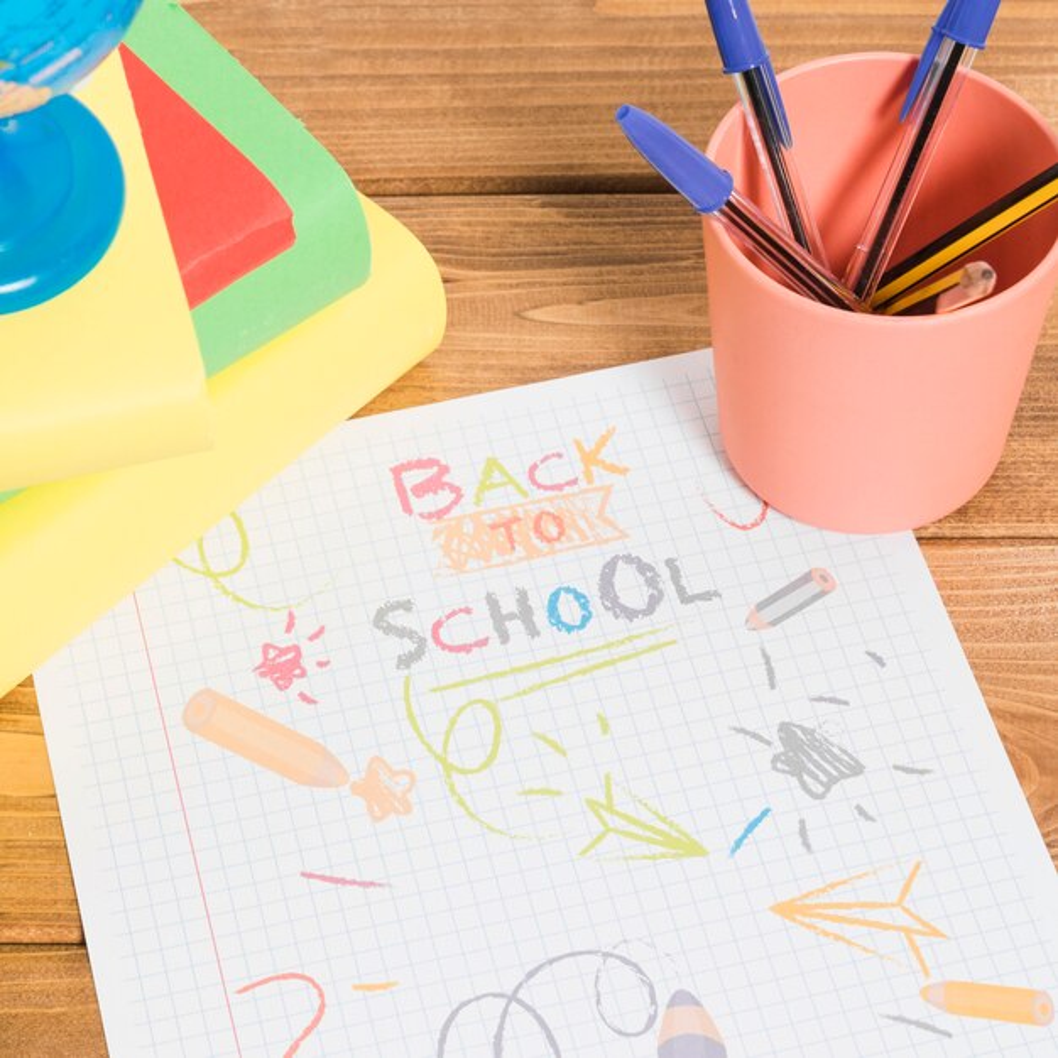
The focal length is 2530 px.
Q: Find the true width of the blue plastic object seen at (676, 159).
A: Roughly 1.1 cm.
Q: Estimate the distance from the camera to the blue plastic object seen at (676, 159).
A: It's about 64.5 cm away.
